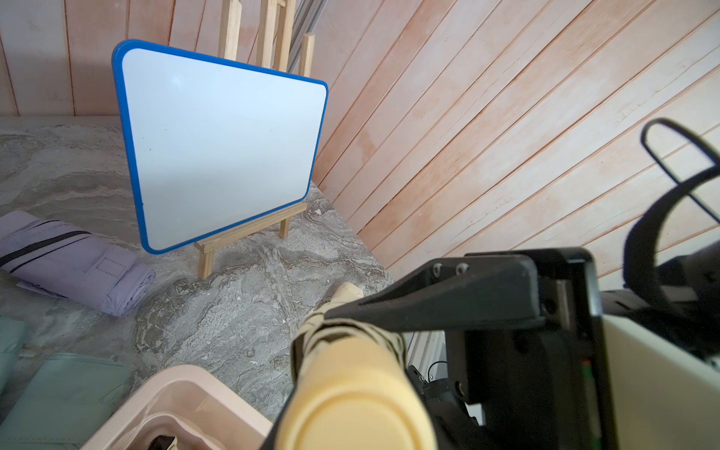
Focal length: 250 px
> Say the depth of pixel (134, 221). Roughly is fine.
~39cm
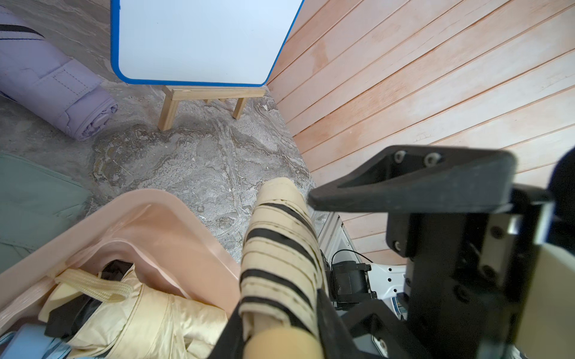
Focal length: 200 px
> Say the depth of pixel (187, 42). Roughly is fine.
~25cm
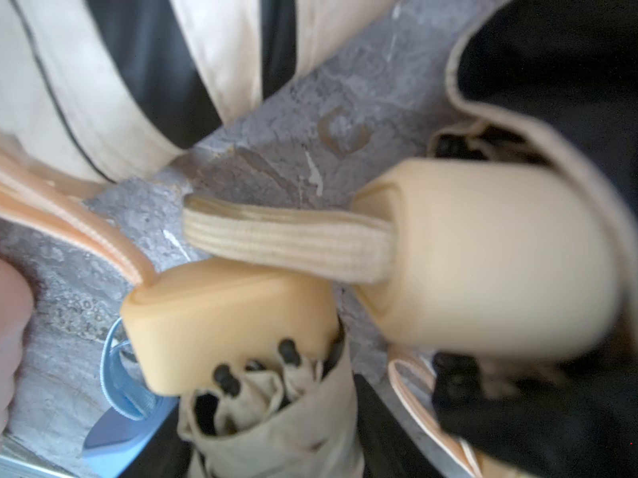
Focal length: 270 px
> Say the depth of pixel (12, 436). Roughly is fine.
~15cm
